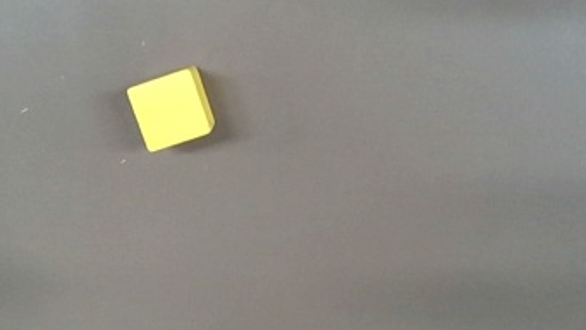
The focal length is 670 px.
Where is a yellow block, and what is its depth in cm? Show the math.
Pixel: (170, 107)
Endpoints: (137, 122), (208, 98)
Size in pixels = √((208 - 137)² + (122 - 98)²) = 75 px
Physical size ≈ 5.4 cm
Depth = focal length · physical size / size in pixels = 670 · 5.4 / 75 = 48.2 cm
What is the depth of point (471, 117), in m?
0.51
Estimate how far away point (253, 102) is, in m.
0.52
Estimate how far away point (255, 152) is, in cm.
53.0
